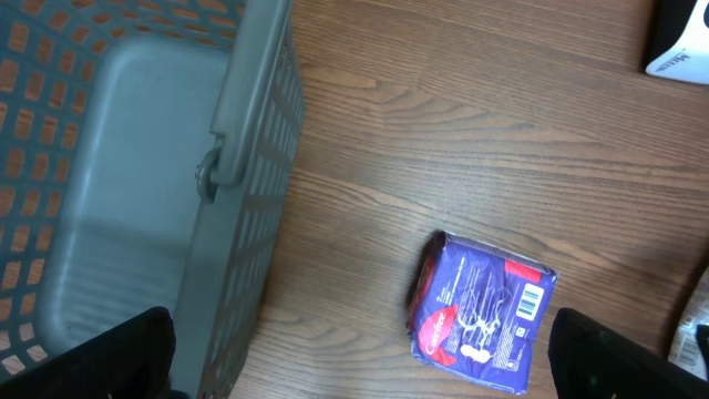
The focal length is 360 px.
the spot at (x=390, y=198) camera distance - 41.1 centimetres
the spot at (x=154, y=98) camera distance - 41.7 centimetres
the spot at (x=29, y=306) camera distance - 38.4 centimetres
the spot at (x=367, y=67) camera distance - 41.8 centimetres
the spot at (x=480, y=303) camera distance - 34.6 centimetres
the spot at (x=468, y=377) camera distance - 34.6 centimetres
